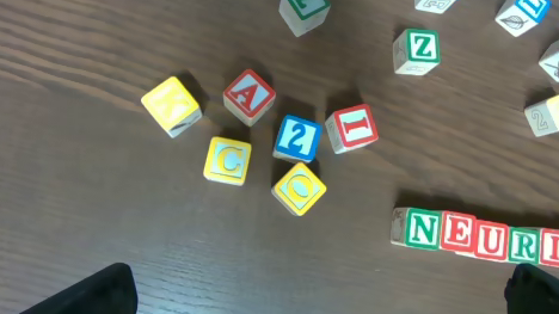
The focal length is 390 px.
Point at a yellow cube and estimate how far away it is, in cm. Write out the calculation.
Location: (298, 190)
Edges: (284, 205), (314, 174)
Apparent size = √((314 − 284)² + (205 − 174)²) = 43 px
True size ≈ 3.2 cm
Depth = focal length × true size ÷ apparent size = 390 × 3.2 ÷ 43 = 29.0 cm
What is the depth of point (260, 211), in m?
0.310
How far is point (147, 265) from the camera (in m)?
0.287
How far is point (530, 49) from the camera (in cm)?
38.9
